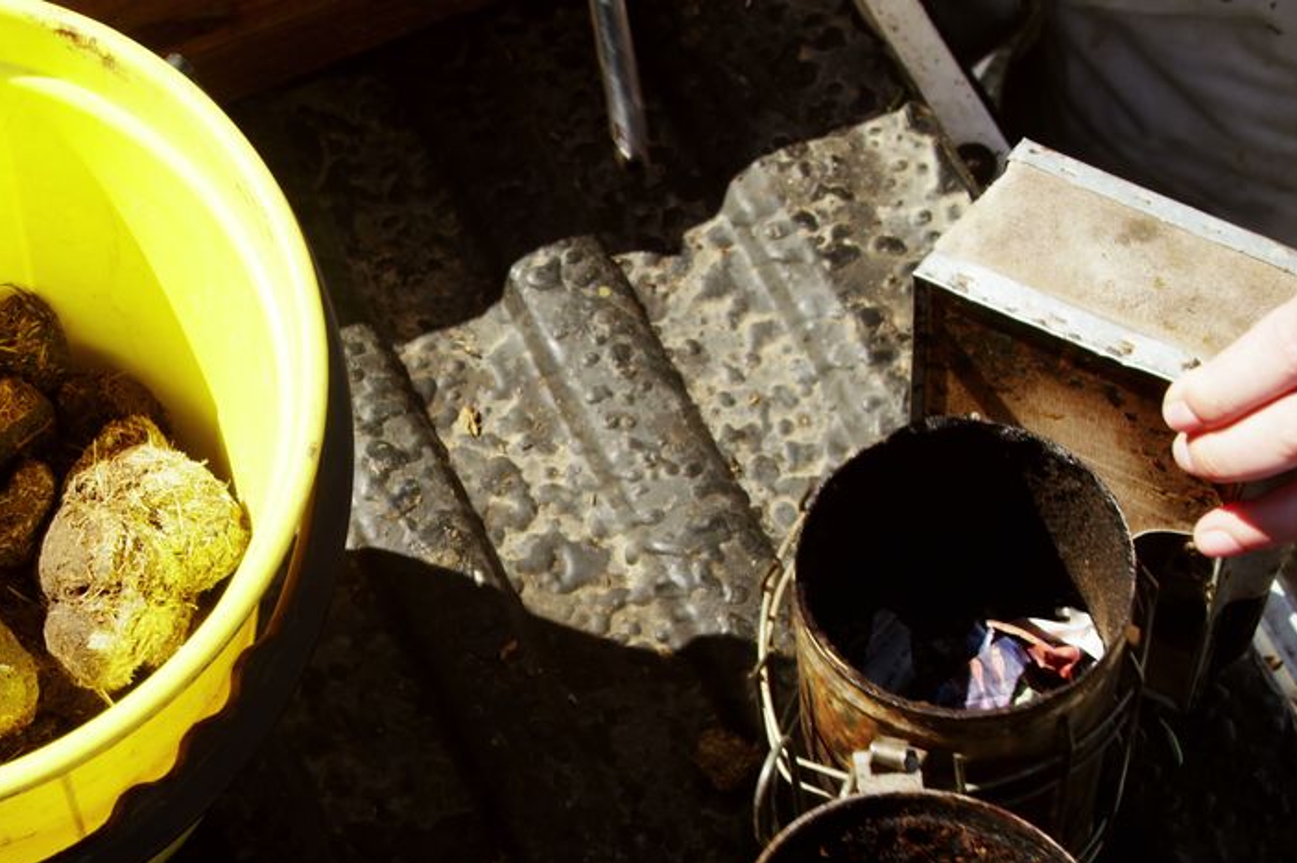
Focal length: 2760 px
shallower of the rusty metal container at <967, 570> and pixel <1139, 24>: the rusty metal container at <967, 570>
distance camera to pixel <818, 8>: 1.063 meters
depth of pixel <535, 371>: 1.020 meters
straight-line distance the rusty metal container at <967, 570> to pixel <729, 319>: 0.166 meters
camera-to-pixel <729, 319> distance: 1.023 meters
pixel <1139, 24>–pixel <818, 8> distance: 0.135 meters
